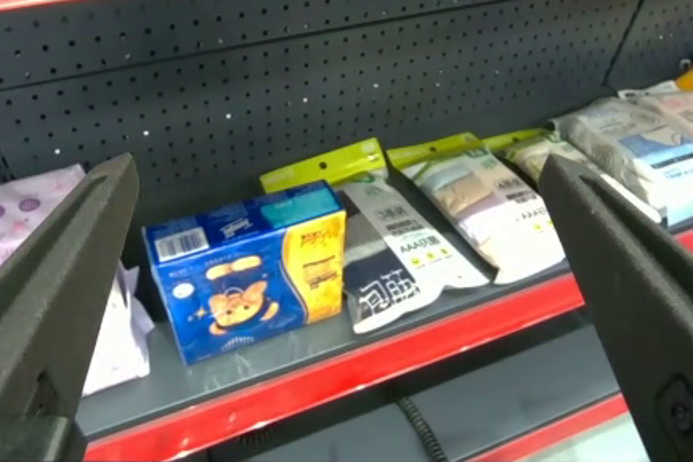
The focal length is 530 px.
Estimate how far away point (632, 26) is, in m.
0.752
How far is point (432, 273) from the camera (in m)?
0.525
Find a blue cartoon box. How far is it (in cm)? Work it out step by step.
Location: (244, 257)
Edges: (162, 297), (342, 248)
Span in pixels = √((342 − 162)² + (297 − 248)²) = 187 px
True span ≈ 15.6 cm
Distance = focal length × true span ÷ span in pixels = 530 × 15.6 ÷ 187 = 44.2 cm
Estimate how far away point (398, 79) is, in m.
0.657
